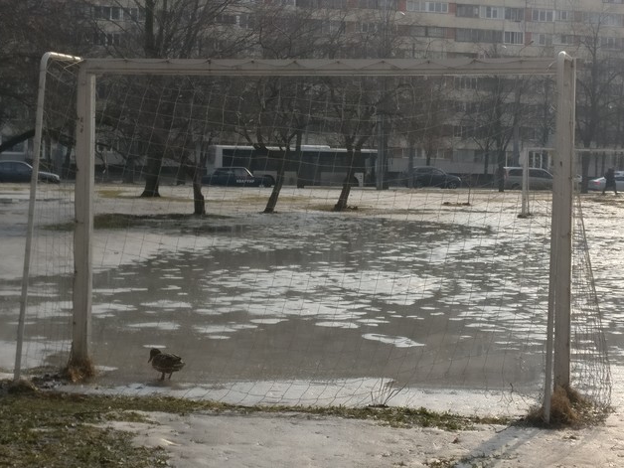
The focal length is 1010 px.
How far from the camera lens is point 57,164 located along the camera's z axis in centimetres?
1259

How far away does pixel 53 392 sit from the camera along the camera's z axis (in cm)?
673

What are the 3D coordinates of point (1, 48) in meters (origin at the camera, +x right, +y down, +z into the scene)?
(-7.07, -4.23, 22.94)

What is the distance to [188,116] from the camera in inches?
735

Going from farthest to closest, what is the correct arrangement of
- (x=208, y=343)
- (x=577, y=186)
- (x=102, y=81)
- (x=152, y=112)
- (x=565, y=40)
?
(x=565, y=40)
(x=152, y=112)
(x=102, y=81)
(x=208, y=343)
(x=577, y=186)

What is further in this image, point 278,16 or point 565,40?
point 565,40

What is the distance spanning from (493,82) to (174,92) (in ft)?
22.6

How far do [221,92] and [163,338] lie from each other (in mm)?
9993

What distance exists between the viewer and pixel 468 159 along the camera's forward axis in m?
15.7

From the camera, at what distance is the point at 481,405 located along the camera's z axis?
703 centimetres

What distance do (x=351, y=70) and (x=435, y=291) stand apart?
715cm

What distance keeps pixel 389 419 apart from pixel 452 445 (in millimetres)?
674

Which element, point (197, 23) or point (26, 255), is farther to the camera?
point (197, 23)

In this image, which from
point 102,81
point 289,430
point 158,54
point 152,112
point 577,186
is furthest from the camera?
point 158,54

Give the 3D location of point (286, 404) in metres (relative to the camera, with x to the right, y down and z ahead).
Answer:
(-0.17, 1.17, 6.91)

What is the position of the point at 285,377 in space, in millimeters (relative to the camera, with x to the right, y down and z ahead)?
(-210, 1141, 8039)

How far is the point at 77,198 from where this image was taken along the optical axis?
7359 mm

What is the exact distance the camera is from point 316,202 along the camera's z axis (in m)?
27.4

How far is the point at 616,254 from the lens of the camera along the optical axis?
19953 millimetres

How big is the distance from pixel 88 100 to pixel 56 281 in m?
6.60

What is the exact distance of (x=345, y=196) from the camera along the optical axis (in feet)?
68.8

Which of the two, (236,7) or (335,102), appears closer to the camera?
(335,102)

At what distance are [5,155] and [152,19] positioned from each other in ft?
138
